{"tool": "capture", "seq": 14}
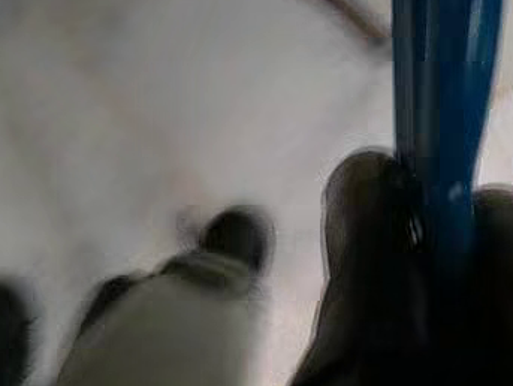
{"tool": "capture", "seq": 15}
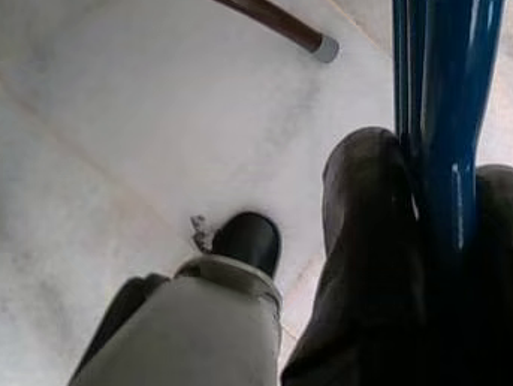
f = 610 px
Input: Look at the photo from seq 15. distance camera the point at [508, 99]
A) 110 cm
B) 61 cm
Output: B
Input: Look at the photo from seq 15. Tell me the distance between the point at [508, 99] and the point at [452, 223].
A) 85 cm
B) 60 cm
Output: B
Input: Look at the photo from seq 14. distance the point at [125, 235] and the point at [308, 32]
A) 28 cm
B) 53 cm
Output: A
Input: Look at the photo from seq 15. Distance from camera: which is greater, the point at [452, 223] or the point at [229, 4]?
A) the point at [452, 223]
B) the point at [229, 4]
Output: B
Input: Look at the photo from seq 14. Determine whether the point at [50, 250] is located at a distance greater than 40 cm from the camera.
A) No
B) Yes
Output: B
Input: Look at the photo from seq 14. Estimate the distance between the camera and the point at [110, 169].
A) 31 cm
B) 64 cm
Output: B
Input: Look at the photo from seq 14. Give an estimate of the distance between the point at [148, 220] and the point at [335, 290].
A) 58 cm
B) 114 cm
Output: A
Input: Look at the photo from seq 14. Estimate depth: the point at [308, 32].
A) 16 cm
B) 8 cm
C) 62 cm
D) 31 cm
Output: C
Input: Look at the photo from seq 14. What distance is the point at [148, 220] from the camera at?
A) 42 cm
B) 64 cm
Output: B
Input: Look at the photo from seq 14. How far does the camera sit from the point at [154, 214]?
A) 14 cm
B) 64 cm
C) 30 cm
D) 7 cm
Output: B
